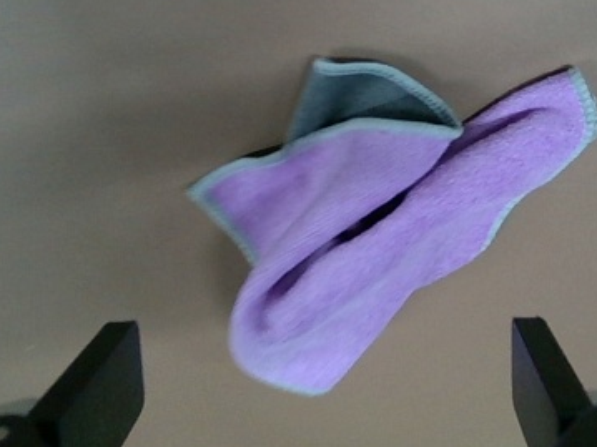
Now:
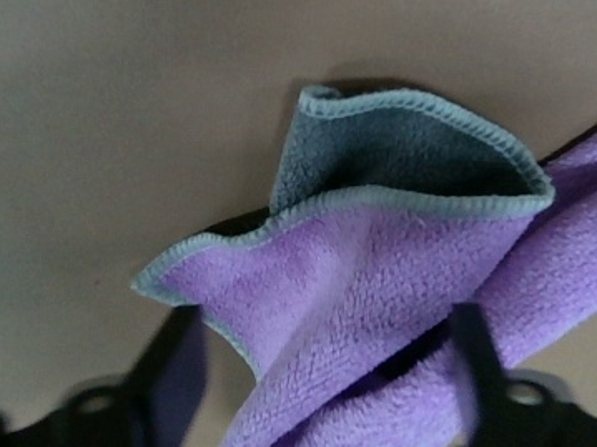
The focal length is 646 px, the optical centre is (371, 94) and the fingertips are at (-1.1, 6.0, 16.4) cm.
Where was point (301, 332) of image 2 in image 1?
[301, 213]
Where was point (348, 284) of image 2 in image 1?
[336, 175]
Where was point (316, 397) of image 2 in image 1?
[312, 241]
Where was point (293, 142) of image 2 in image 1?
[306, 90]
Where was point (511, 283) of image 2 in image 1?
[434, 180]
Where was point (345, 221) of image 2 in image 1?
[335, 144]
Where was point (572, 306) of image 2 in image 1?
[469, 195]
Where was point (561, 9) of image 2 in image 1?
[472, 21]
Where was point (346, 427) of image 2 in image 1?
[329, 263]
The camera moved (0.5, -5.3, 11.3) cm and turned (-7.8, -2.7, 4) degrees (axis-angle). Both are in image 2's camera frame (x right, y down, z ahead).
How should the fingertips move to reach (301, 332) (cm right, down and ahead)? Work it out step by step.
Match in image 1: (301, 213)
Lens distortion: small
Without the rotation = (301, 213) rotated by (7.8, 2.7, -4) degrees = (338, 127)
Disparity in y = 127 - 332 = -205 px
Pixels from centre = 127 - 94 = 33 px
Depth = (focal length · move down - pixels from centre · move ahead) / disparity = (646 · (-5.3) - 33 · 11.3) / (-205) = (-3423.8 - 372.9) / (-205) = -3796.7 / (-205) = 18.5 cm
Right of the camera = (x - centre x) · depth / focal length = (301 - 371) · 18.5 / 646 = -2.0 cm
Down from the camera = (y - centre y) · depth / focal length = (332 - 94) · 18.5 / 646 = 6.8 cm
Offset = (right, down, depth) - fingertips = (-2.0, 6.8, 18.5) - (-1.1, 6.0, 16.4) = (-0.9, 0.8, 2.1) cm
Is that point where the fingertips would close? no
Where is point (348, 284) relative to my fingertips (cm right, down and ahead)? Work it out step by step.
Match in image 1: (336, 175)
Lens distortion: small
Without the rotation = (336, 175) rotated by (7.8, 2.7, -4) degrees = (369, 88)
Disparity in y = 88 - 284 = -196 px
Pixels from centre = 88 - 94 = -6 px
Depth = (focal length · move down - pixels from centre · move ahead) / disparity = (646 · (-5.3) - (-6) · 11.3) / (-196) = (-3423.8 - (-67.8)) / (-196) = -3356 / (-196) = 17.1 cm
Right of the camera = (x - centre x) · depth / focal length = (348 - 371) · 17.1 / 646 = -0.6 cm
Down from the camera = (y - centre y) · depth / focal length = (284 - 94) · 17.1 / 646 = 5.0 cm
Offset = (right, down, depth) - fingertips = (-0.6, 5.0, 17.1) - (-1.1, 6.0, 16.4) = (0.5, -1.0, 0.7) cm
Is that point where the fingertips would close? maybe
